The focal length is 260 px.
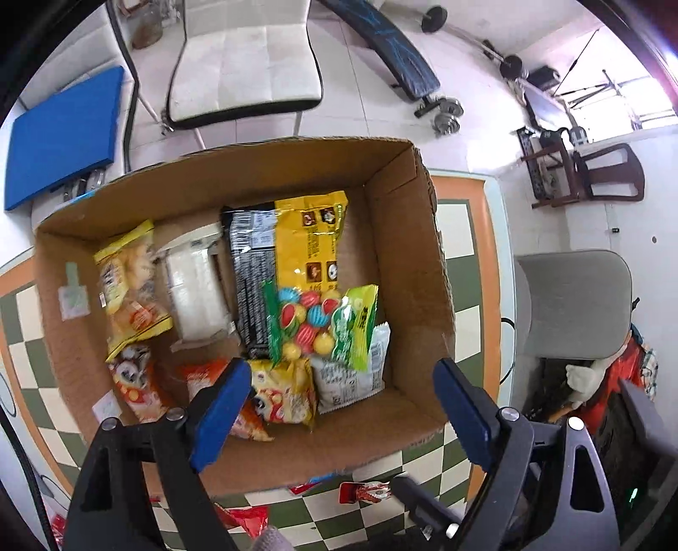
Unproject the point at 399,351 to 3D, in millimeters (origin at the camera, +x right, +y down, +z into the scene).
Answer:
(64, 68, 273)

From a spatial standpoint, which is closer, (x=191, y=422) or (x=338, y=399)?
(x=191, y=422)

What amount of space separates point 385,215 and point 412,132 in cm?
128.1

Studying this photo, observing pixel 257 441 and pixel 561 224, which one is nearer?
pixel 257 441

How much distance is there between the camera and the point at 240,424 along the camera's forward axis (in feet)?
0.675

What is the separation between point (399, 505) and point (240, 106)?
0.961 meters

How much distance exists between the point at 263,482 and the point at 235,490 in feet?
0.082

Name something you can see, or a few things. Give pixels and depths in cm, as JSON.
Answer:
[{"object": "cardboard box", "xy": [394, 237], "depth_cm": 24.9}]

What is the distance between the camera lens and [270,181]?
212mm

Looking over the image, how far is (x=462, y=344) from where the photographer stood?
364mm

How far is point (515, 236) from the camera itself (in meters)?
1.477

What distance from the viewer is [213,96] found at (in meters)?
0.488

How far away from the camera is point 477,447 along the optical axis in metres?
0.068

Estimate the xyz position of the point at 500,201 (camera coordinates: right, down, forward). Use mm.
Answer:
(284, -156, 386)

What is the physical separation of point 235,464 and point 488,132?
2111 millimetres

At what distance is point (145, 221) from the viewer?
200 mm

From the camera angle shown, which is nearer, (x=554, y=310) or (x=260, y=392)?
(x=260, y=392)

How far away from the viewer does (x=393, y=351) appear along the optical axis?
0.285 metres
